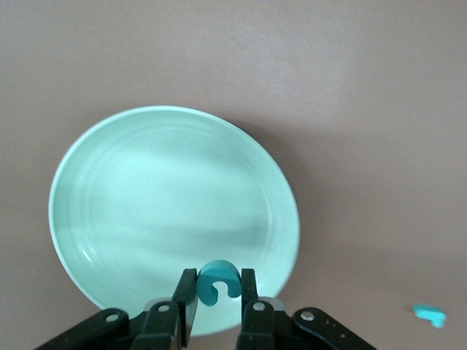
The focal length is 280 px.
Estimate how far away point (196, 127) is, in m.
0.210
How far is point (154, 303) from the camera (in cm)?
12.8
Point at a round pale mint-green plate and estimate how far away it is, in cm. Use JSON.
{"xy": [164, 191], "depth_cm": 23.6}
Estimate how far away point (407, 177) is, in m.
0.230
